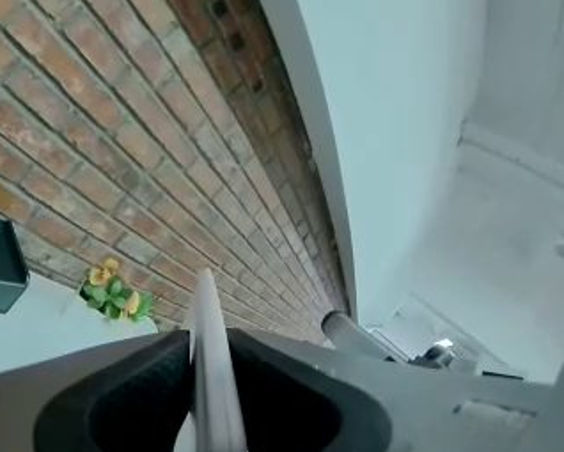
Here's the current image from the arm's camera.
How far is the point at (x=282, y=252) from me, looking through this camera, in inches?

The camera is 43.1 in from the point at (x=282, y=252).

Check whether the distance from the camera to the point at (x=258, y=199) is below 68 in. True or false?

True

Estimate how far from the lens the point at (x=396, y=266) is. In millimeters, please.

Roughly 2331 mm.

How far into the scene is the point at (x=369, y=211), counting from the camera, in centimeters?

Roughly 111.5 cm from the viewpoint.

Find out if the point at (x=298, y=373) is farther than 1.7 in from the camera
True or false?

True

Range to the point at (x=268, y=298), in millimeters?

I'd estimate 1256 mm.

